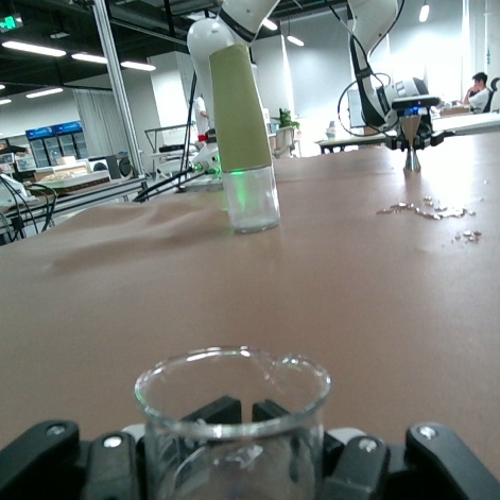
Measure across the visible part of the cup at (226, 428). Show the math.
True size ≈ 4.5 cm
Edges: (145, 428), (322, 428)
Size in the image = 322 - 145 = 177 px
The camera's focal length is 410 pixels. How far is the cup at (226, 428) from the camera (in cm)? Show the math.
Depth = focal length · true size / size in the image = 410 · 4.5 / 177 = 10.4 cm
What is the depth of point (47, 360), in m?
0.29
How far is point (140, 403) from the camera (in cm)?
11.0
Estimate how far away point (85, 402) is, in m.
0.23
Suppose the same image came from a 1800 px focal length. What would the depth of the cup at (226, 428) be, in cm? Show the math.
Depth = focal length · true size / size in the image = 1800 · 4.5 / 177 = 45.8 cm
